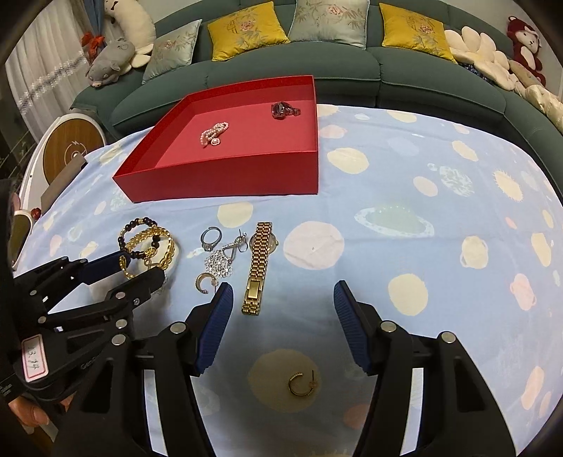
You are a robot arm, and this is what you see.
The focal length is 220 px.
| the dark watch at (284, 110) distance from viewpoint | 29 centimeters. |
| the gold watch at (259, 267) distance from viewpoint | 16 centimeters. |
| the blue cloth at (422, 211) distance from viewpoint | 17 centimeters. |
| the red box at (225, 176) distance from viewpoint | 19 centimeters. |
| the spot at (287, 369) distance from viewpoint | 12 centimeters. |
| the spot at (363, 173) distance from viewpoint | 21 centimeters. |
